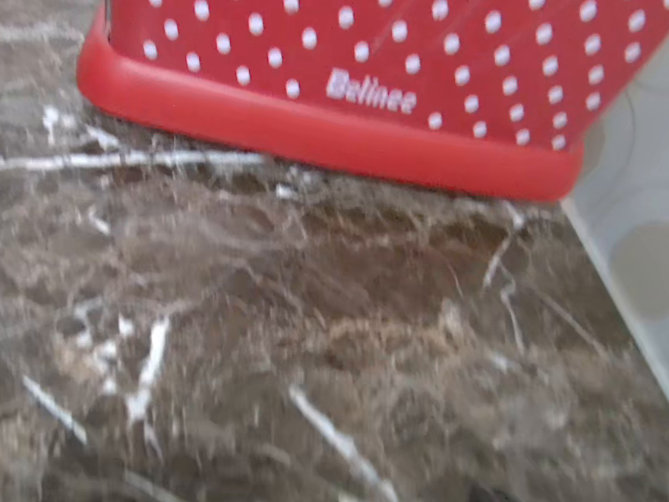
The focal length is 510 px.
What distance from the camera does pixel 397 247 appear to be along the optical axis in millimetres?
273

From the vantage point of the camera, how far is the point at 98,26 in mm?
229

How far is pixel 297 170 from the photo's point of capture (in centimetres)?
28.1

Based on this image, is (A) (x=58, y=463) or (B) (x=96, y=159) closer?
(A) (x=58, y=463)

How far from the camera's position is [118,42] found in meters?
0.220

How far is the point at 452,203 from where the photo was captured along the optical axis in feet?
1.026

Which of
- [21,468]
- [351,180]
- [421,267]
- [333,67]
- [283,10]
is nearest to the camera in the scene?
[21,468]

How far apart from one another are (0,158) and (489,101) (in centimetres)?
23.3

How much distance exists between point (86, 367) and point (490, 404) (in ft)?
0.538

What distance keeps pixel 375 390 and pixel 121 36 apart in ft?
0.599

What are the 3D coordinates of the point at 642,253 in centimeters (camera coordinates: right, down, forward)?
(19.2, 0.0, 38.6)

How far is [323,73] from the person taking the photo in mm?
237

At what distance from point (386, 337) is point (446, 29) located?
126 millimetres

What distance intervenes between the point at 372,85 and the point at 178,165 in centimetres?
10.0

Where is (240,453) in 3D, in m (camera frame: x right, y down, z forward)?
(-0.034, 0.066, 0.177)

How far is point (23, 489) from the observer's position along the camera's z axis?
0.142m

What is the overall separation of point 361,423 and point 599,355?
0.135 m

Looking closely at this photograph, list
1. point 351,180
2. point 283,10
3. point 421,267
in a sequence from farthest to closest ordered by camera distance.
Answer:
point 351,180 → point 421,267 → point 283,10

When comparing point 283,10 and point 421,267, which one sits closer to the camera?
point 283,10

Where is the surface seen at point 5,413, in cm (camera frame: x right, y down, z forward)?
(-10.8, 5.1, 15.1)

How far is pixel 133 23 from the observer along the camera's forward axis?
0.212 meters

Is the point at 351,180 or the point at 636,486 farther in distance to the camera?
the point at 351,180

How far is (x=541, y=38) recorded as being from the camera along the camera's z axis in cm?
24.3
